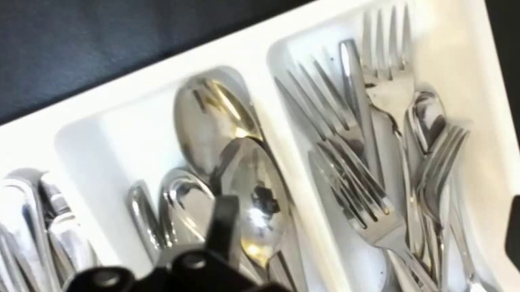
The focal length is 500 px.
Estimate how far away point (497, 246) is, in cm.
27.5
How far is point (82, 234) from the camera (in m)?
0.24
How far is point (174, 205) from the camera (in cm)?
25.1
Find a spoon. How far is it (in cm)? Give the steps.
Pixel: (214, 119)
Edge pixels: (180, 145), (239, 99)
Size in the image = sqrt((239 - 180)^2 + (145 - 99)^2) = 75 px
Real size ≈ 3.7 cm
Distance = focal length * real size / size in the image = 500 * 3.7 / 75 = 24.7 cm
